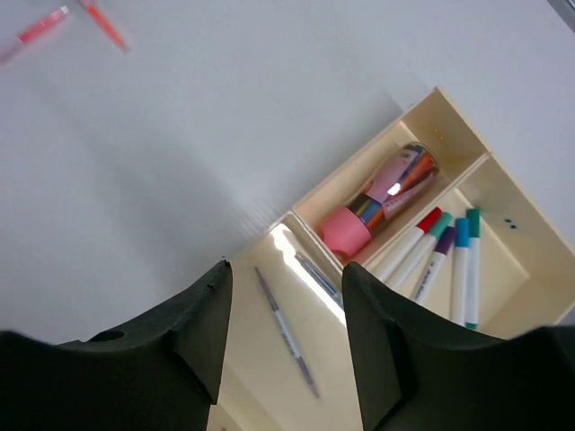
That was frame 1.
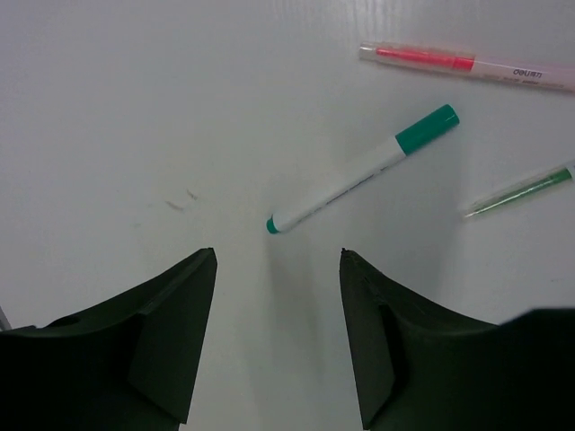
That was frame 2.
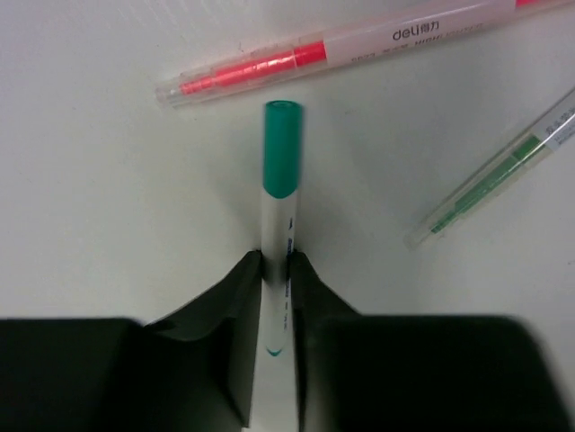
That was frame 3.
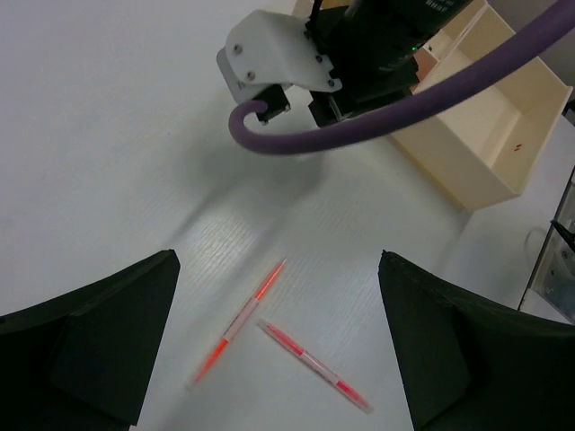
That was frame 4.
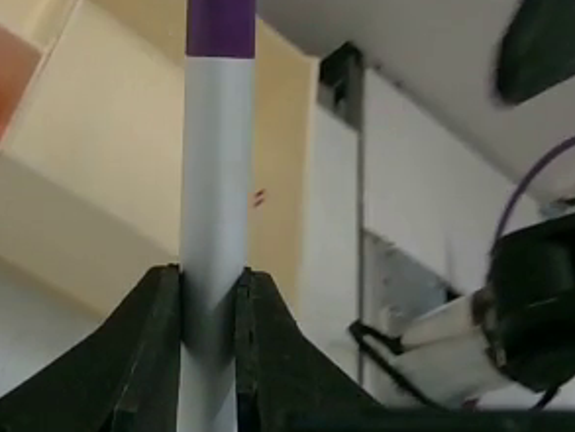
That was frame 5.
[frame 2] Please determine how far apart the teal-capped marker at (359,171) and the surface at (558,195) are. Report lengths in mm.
My estimate is 102 millimetres.
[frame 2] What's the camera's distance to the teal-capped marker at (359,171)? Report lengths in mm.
199 millimetres, roughly.
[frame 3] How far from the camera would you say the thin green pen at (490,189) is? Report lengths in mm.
About 124 millimetres.
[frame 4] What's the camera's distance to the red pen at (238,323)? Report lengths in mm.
It's roughly 347 millimetres from the lens.
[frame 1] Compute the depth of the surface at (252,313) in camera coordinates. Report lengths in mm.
Depth: 334 millimetres.
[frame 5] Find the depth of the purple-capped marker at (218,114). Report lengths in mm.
I'd estimate 138 millimetres.
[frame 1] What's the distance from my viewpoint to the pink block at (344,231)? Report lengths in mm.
It's 307 millimetres away.
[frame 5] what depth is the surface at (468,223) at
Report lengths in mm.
Roughly 734 millimetres.
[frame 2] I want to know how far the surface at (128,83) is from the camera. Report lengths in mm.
Looks like 213 millimetres.
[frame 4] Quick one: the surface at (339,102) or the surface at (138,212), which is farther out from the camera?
Probably the surface at (138,212).
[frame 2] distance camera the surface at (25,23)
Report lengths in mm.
The depth is 215 millimetres.
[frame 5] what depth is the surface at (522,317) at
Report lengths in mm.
Looks like 462 millimetres.
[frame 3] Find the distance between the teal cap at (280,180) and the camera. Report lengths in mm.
Around 119 millimetres.
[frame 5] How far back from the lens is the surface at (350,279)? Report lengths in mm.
I'd estimate 581 millimetres.
